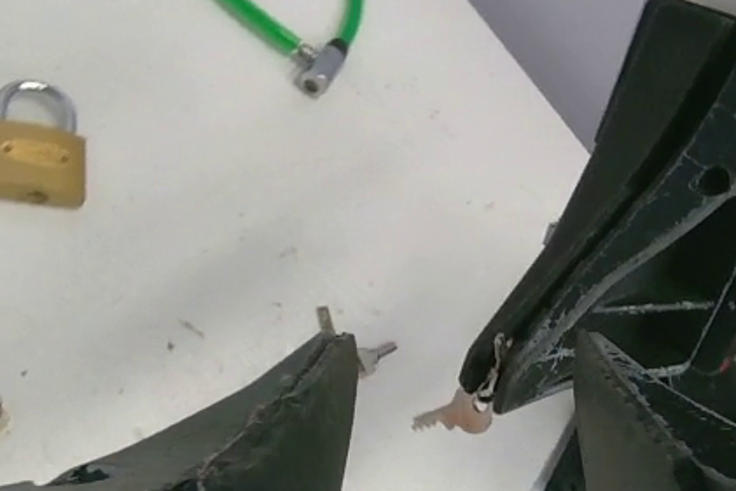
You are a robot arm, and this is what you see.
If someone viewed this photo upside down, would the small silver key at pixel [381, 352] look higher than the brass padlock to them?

yes

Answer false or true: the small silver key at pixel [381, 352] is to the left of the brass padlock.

false

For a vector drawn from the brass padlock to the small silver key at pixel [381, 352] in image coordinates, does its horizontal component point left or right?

right

